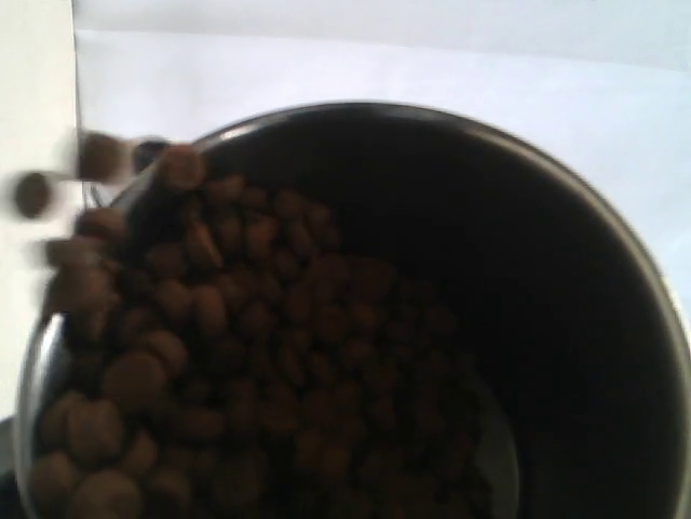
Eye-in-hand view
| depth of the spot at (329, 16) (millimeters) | 514 |
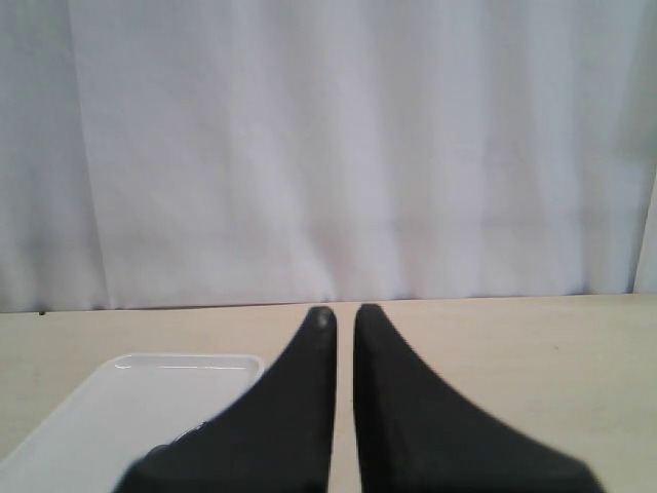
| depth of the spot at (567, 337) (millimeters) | 602 |
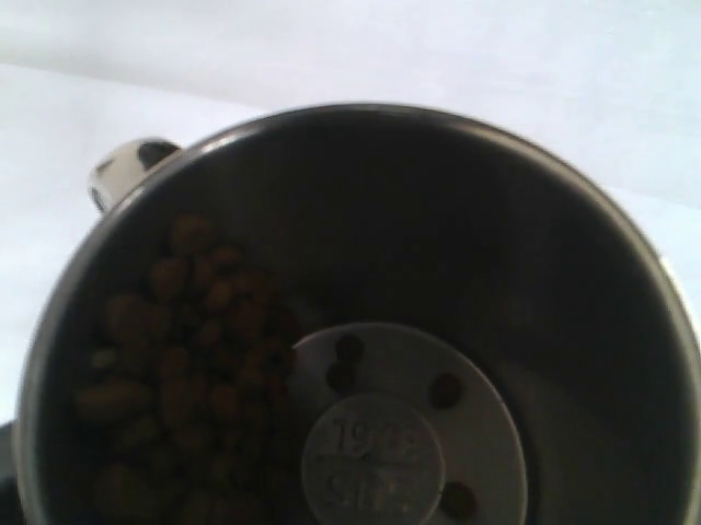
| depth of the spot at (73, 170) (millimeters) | 522 |
